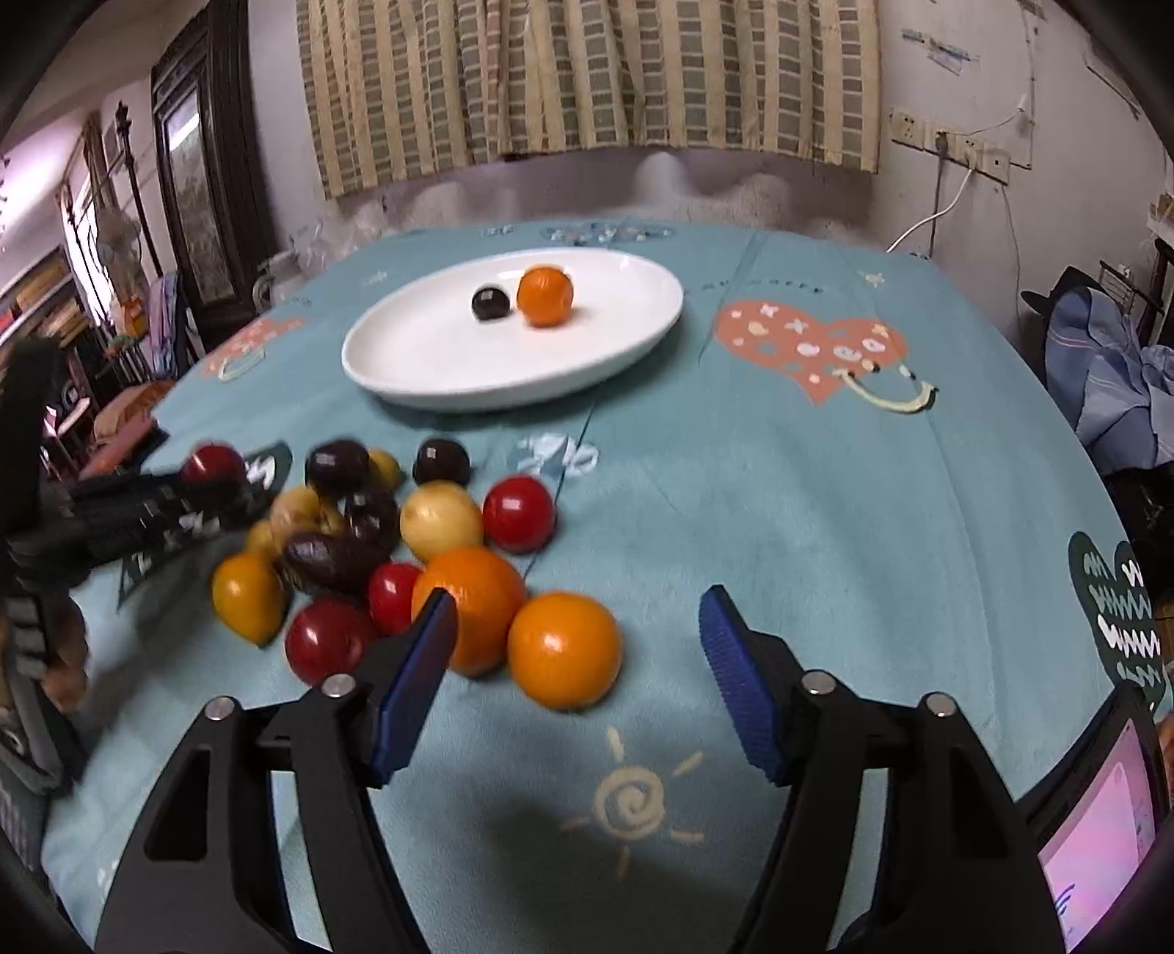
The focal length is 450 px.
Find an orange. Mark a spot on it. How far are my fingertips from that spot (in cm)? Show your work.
Where the fingertips would meet: at (585, 604), depth ≈ 12.9 cm
Orange: at (486, 588), depth ≈ 13.8 cm
Forward = object depth − fingertip depth = 13.8 − 12.9 = 0.9 cm
Right of the fingertips ≈ -3.1 cm
Down from the fingertips ≈ -0.2 cm
Distance = √(forward² + right² + down²) = √(0.9² + (-3.1)² + (-0.2)²) = 3.2 cm
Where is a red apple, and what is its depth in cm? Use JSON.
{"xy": [328, 637], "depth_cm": 13.2}
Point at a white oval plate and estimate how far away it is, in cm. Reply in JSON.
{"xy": [417, 349], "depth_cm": 33.4}
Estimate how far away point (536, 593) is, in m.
0.17
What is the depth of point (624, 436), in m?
0.23
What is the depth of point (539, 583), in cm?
17.8
